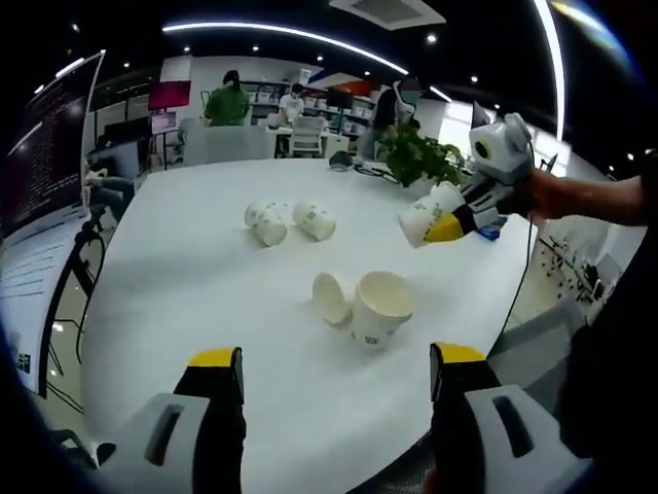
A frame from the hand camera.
1. For point (x=410, y=170) and point (x=283, y=345), which is farther from the camera? Tell me briefly.
Point (x=410, y=170) is further away.
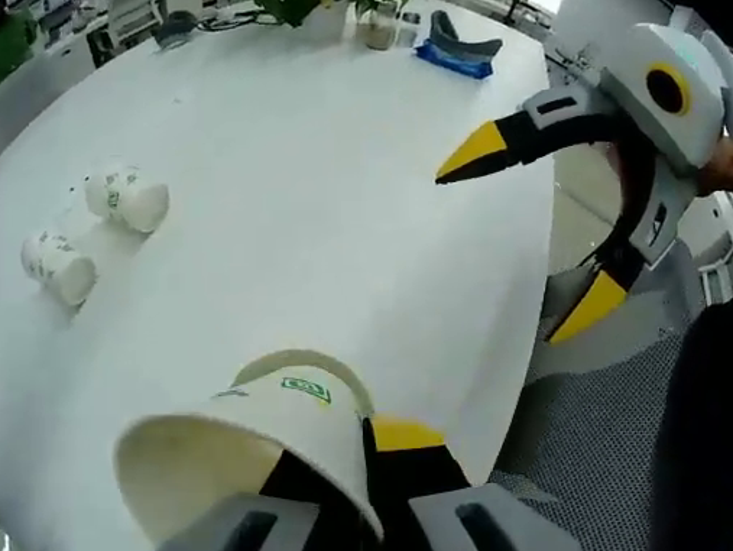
2. For point (x=406, y=48) and point (x=391, y=321), which is farther from the camera? Tell me briefly.
Point (x=406, y=48) is further away.
